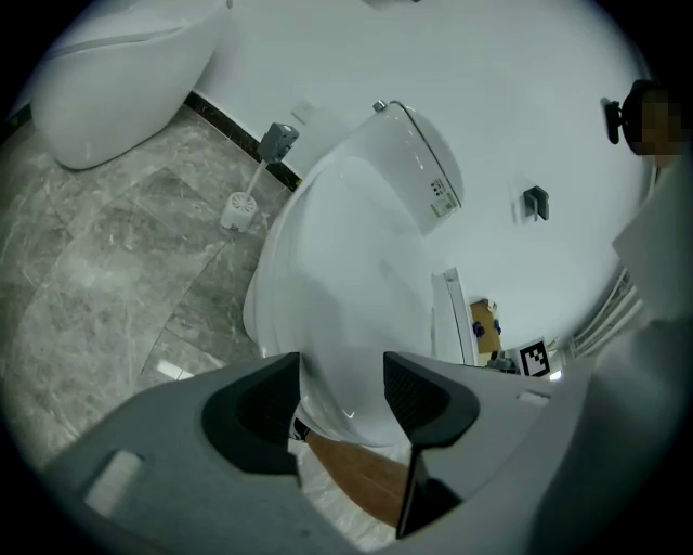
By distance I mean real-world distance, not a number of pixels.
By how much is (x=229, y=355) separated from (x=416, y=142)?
770 mm

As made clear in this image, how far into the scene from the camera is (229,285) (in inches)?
17.55

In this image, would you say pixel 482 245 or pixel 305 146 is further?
pixel 482 245

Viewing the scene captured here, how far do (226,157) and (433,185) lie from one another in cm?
87.5

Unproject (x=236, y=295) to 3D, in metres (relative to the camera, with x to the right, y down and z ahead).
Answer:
(-0.341, 0.063, 0.454)

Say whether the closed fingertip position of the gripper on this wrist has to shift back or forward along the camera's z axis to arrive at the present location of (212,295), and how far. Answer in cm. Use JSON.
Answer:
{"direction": "forward", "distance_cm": 28.9}

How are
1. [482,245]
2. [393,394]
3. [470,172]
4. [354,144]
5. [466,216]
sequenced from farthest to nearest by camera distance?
[482,245]
[466,216]
[470,172]
[354,144]
[393,394]

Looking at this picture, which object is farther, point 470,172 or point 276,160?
point 470,172

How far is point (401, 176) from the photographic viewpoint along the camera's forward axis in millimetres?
404

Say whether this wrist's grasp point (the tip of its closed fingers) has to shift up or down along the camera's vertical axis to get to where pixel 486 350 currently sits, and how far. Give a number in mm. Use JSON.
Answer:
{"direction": "down", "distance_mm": 531}

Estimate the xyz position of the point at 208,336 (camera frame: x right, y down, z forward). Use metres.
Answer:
(-0.373, 0.167, 0.352)

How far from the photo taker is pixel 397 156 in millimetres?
367

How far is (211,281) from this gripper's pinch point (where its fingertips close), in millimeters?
507

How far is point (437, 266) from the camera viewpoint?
3.425ft

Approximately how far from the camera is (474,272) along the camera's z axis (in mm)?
1015

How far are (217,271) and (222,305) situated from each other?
10.7 centimetres

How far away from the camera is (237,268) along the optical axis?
48.5 centimetres

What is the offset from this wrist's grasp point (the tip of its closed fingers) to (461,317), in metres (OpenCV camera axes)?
(0.554, 0.149, 0.571)

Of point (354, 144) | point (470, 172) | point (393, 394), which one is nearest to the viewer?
point (393, 394)

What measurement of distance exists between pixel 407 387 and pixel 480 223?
106.3 centimetres

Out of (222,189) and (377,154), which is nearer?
(377,154)

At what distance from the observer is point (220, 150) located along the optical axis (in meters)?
0.541

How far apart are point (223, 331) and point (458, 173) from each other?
823mm

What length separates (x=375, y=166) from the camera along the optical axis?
38.3cm

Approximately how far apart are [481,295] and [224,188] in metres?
1.860

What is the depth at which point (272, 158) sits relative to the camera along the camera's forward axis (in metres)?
0.344

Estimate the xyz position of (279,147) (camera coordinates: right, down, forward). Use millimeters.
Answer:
(-163, -316, 329)
